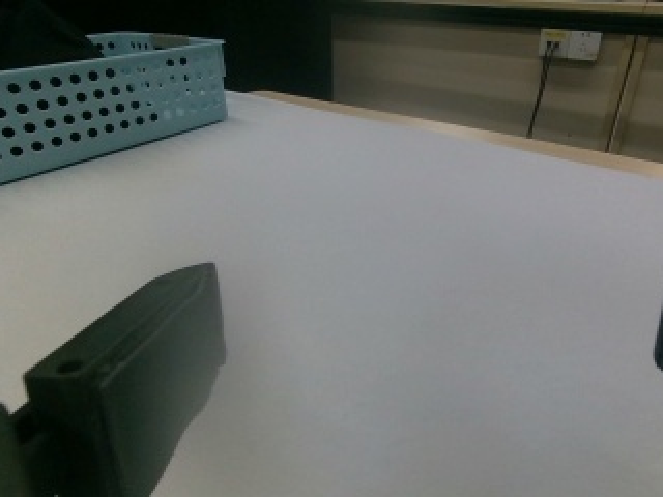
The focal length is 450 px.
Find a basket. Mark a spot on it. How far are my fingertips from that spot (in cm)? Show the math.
Where the fingertips would meet: at (432, 281), depth ≈ 11.2 cm
Basket: at (85, 94), depth ≈ 38.5 cm
Forward = object depth − fingertip depth = 38.5 − 11.2 = 27.3 cm
Right of the fingertips ≈ -27.7 cm
Down from the fingertips ≈ -14.2 cm
Distance = √(forward² + right² + down²) = √(27.3² + (-27.7)² + (-14.2)²) = 41.4 cm
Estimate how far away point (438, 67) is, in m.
1.572
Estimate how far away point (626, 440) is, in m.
0.172
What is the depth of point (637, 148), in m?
1.402
